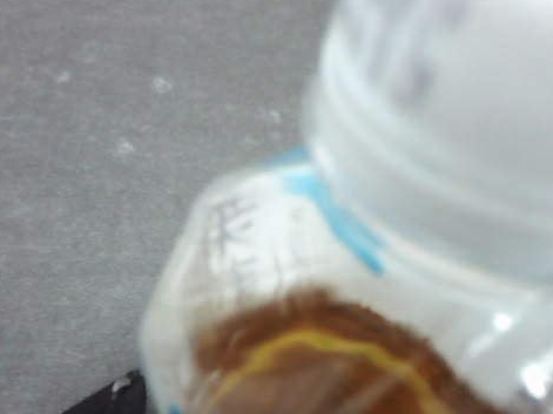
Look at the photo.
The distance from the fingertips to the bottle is 14.4 centimeters.
